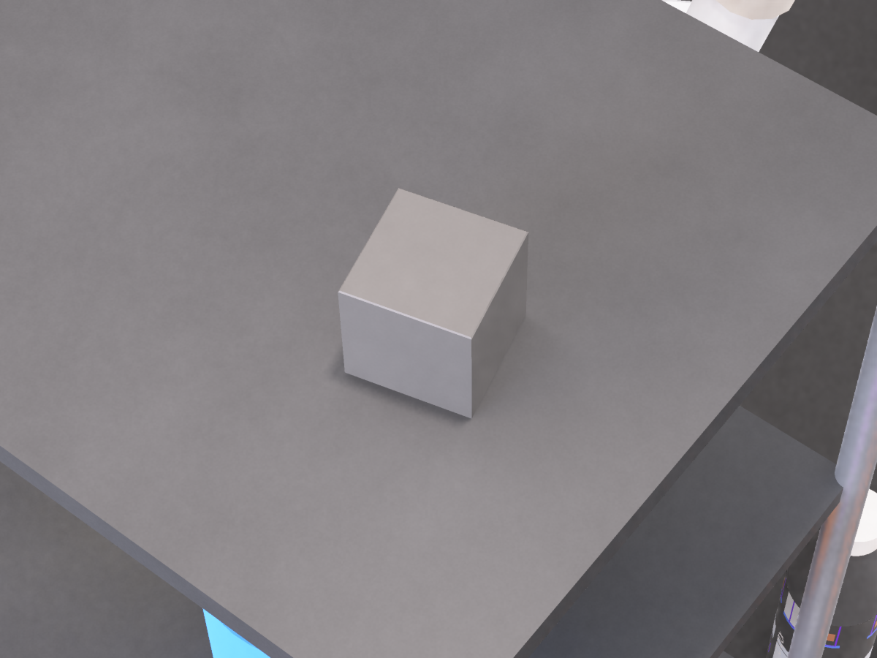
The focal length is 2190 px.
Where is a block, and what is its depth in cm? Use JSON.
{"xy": [434, 302], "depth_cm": 55.6}
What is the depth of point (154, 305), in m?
0.603
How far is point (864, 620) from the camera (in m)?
1.047
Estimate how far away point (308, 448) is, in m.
0.576
